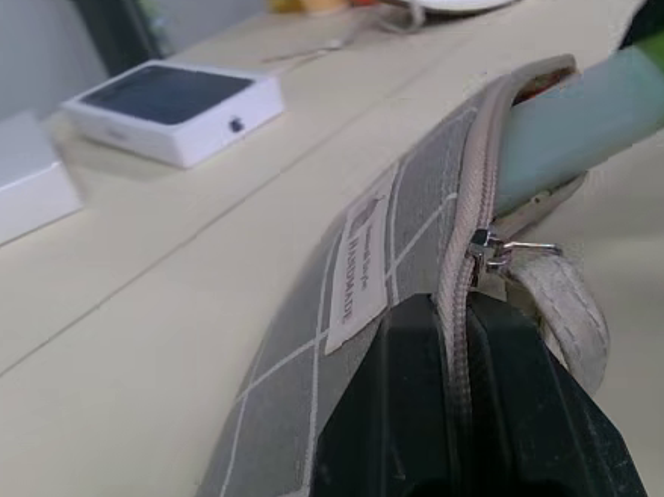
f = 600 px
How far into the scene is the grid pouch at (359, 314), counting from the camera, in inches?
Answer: 5.0 in.
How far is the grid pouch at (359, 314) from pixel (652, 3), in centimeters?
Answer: 13.4 cm.
